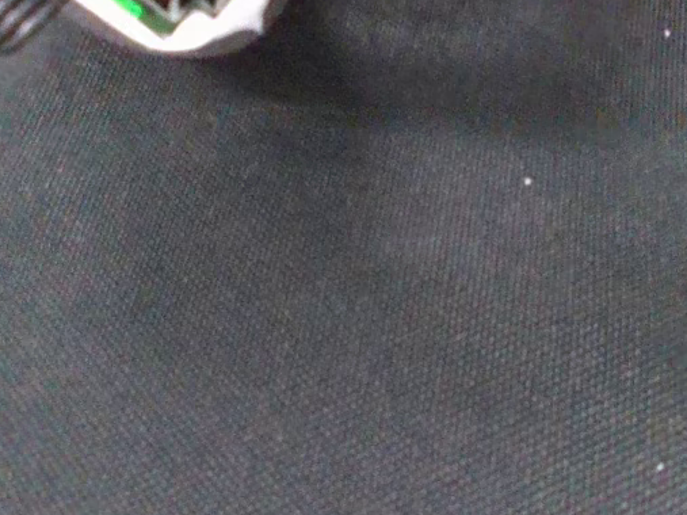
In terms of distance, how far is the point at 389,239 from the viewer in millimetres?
102

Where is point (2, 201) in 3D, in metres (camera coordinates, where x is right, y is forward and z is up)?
(-0.043, 0.106, 0.007)

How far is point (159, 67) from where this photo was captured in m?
0.117

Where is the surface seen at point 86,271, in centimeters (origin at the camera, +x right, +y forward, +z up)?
(-3.1, 10.1, -0.2)

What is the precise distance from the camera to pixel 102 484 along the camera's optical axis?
8.8cm

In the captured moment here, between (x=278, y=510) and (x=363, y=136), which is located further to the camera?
(x=363, y=136)

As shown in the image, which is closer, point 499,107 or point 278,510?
point 278,510

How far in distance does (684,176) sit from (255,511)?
0.066 meters

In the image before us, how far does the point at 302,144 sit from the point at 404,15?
2.7 centimetres

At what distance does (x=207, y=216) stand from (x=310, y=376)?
25mm

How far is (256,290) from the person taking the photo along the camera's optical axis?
0.324ft

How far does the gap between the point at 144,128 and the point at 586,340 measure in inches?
2.48

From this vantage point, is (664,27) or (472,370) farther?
(664,27)

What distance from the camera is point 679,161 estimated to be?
0.348ft

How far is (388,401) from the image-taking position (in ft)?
0.300

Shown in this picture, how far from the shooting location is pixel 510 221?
102mm

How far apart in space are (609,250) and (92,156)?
6.7 centimetres

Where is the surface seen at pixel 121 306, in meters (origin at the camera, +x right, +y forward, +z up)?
(-0.026, 0.098, -0.006)

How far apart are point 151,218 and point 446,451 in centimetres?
4.6

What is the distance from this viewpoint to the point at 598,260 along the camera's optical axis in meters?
0.099

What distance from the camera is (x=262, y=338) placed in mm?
96
